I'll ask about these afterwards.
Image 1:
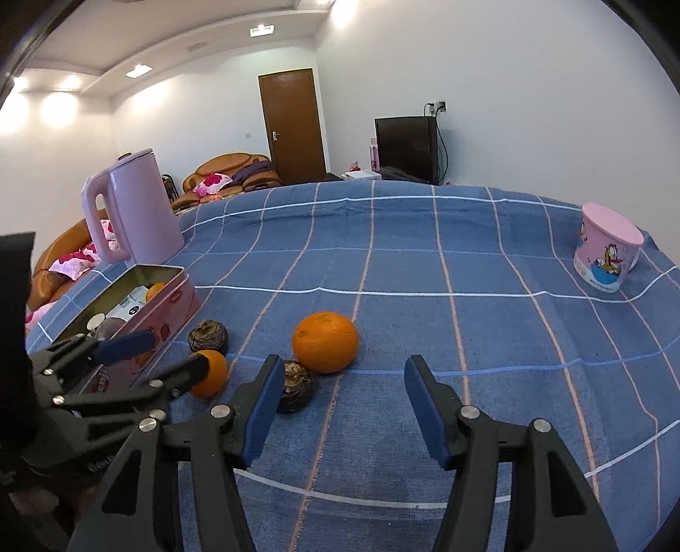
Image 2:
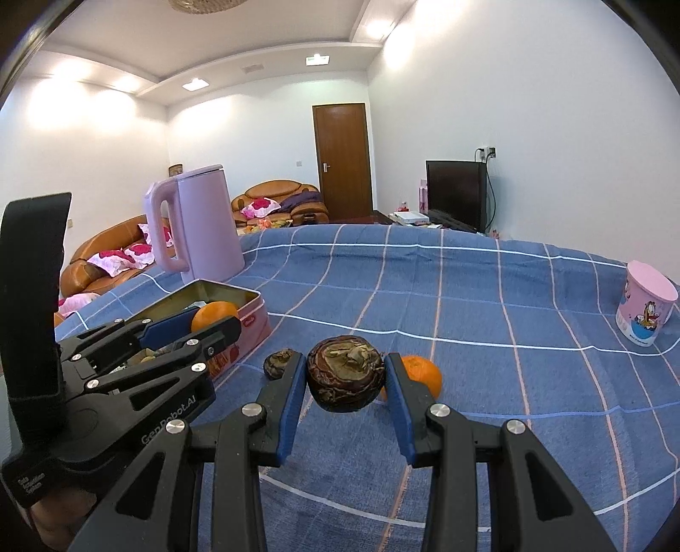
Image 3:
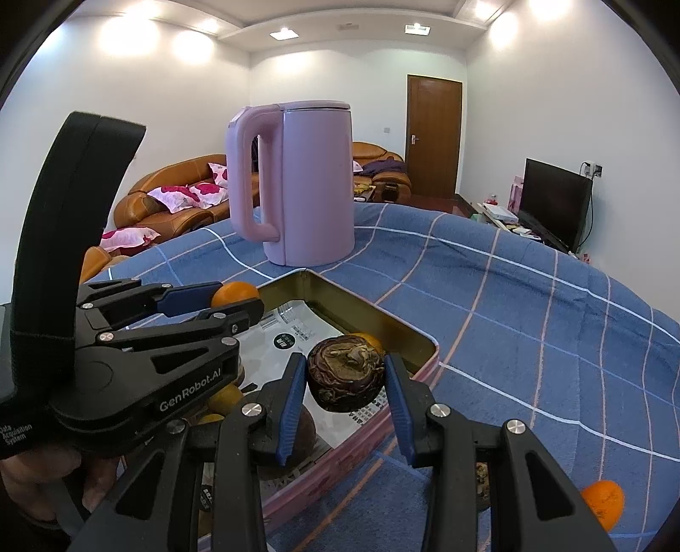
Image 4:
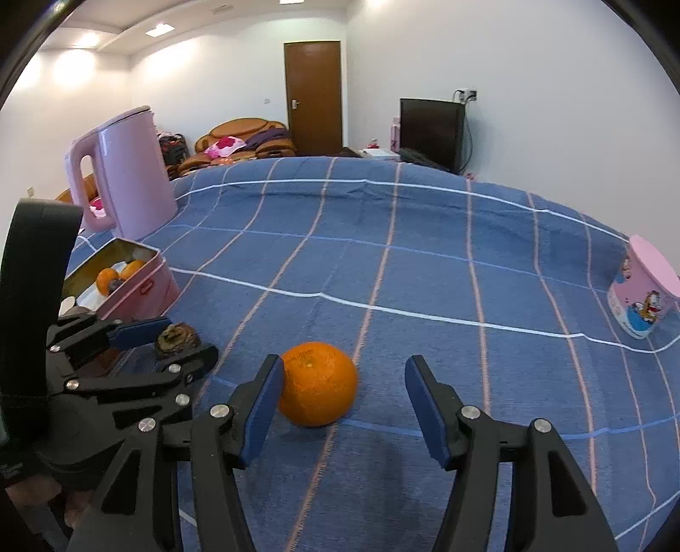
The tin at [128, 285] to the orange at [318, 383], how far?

My estimate is 176 mm.

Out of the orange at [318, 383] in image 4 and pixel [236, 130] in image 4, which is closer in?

It looks like the orange at [318, 383] in image 4 is nearer.

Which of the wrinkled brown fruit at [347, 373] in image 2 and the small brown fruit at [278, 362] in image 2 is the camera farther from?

That would be the small brown fruit.

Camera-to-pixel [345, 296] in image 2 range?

Depth: 351 mm.

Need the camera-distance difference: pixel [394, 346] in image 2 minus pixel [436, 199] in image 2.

My estimate is -1627 mm.

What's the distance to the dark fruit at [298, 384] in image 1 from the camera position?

154 mm, roughly.

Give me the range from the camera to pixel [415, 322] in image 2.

About 282 mm from the camera.

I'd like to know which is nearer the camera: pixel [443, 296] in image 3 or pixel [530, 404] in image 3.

Pixel [530, 404] in image 3 is closer to the camera.

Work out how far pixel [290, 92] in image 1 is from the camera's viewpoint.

Pixel [290, 92] in image 1 sits about 3186 mm away.

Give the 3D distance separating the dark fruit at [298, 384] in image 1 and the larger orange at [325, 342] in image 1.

33 mm

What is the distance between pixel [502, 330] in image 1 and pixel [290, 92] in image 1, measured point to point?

Just about 4490 mm.

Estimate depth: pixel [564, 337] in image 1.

It's 160 mm away.

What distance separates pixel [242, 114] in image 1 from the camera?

It's roughly 3142 mm from the lens.

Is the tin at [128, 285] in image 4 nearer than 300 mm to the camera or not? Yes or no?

Yes.

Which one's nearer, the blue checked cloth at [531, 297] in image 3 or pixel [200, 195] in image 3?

The blue checked cloth at [531, 297] in image 3, I think.

